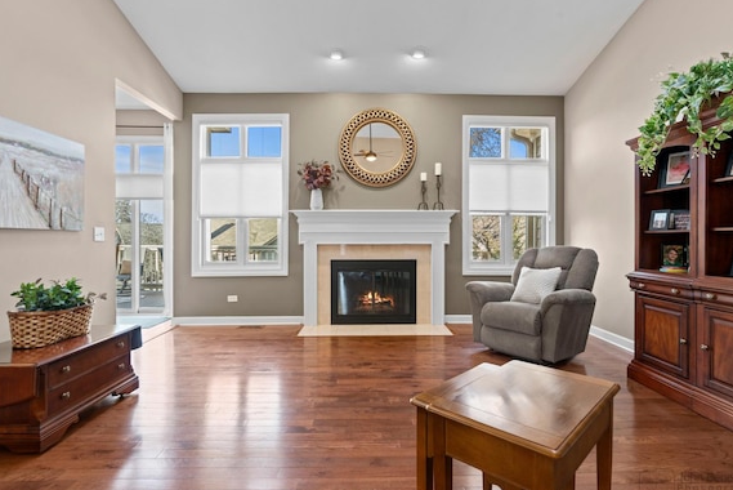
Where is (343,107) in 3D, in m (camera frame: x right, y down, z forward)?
(-0.30, -1.78, 4.69)

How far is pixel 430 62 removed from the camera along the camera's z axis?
13.6ft

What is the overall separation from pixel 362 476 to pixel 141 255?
16.7 feet

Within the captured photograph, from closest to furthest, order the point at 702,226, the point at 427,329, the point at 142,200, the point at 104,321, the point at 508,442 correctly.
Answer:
the point at 508,442
the point at 702,226
the point at 104,321
the point at 427,329
the point at 142,200

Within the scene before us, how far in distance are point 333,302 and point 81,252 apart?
8.56 feet

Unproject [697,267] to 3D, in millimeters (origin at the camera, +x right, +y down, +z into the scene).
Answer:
(2219, 149, 2435)

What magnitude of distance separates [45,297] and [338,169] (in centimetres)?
320

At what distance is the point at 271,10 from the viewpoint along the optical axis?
11.5 ft

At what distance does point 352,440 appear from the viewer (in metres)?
2.04

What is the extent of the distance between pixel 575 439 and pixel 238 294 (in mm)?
4360

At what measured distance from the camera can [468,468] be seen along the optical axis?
5.90ft

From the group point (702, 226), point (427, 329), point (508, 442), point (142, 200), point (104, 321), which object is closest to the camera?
point (508, 442)

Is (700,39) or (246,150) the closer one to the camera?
(700,39)

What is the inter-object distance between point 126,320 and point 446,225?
170 inches

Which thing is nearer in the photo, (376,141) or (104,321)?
(104,321)

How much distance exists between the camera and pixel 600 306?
4092mm

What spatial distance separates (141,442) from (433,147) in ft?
13.6

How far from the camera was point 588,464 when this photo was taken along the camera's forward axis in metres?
1.82

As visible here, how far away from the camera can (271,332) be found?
172 inches

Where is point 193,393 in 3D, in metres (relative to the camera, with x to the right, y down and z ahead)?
(-1.25, 1.07, 2.68)

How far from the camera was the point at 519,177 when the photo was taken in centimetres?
480

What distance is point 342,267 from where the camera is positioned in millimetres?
4693

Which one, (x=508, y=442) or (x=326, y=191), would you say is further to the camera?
(x=326, y=191)
